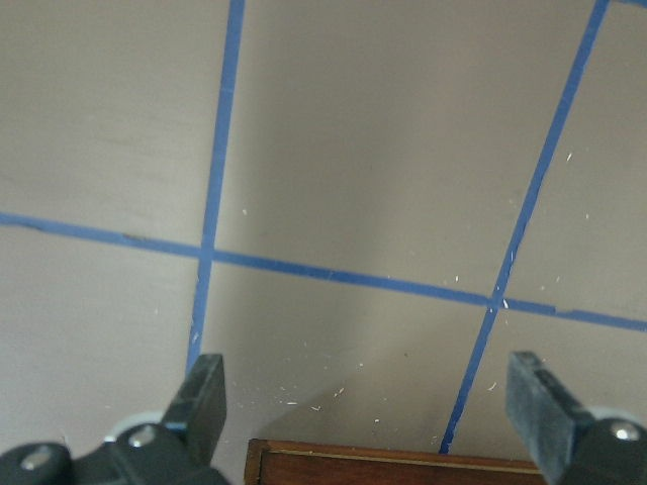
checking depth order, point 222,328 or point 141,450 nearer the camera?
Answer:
Point 141,450.
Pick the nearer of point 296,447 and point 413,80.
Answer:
Point 413,80.
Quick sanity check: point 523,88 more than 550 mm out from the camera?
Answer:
No.
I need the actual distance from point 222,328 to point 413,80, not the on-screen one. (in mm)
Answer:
242 mm.
